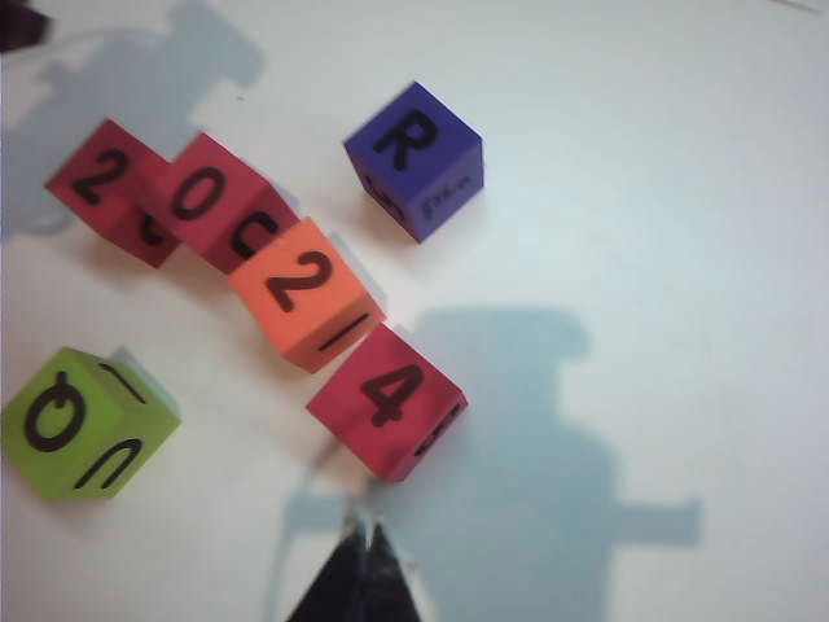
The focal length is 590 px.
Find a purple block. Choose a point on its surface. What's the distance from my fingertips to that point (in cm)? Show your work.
Where the fingertips would meet: pixel (366, 538), depth: about 9.6 cm
Purple block: pixel (415, 158), depth: about 28.9 cm
Forward = object depth - fingertip depth = 28.9 - 9.6 = 19.3 cm
Right of the fingertips: about 0.6 cm
Down from the fingertips: about -11.1 cm
Straight-line distance = sqrt(forward^2 + right^2 + down^2) = sqrt(19.3^2 + 0.6^2 + (-11.1)^2) = 22.3 cm
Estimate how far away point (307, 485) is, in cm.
30.1
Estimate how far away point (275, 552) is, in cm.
29.4
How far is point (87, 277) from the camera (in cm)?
35.1
